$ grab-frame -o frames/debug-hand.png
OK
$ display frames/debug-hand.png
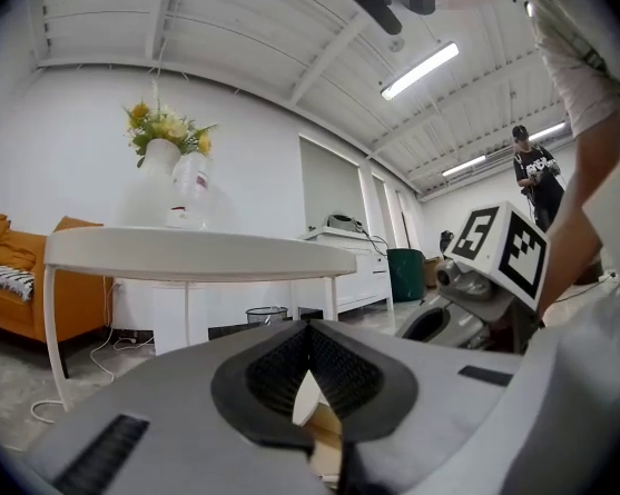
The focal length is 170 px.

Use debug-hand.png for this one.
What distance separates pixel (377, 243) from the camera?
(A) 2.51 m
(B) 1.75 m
B
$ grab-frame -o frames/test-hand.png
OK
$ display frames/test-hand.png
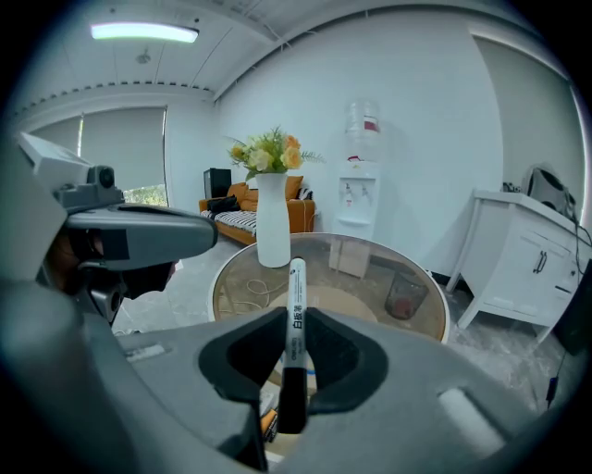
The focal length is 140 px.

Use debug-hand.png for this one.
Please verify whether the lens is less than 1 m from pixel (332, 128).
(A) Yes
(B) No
B
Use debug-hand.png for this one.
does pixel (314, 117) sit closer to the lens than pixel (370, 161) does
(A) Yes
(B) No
A
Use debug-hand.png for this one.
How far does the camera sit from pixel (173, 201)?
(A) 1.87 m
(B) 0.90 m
B
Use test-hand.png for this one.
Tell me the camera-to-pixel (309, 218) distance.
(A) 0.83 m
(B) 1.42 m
B
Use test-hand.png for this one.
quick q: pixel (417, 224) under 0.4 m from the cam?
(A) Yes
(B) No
B
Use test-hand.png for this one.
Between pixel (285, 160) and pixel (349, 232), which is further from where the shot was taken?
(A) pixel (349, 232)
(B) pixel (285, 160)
A
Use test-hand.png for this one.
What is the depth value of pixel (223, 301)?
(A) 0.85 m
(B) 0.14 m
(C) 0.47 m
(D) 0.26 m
D
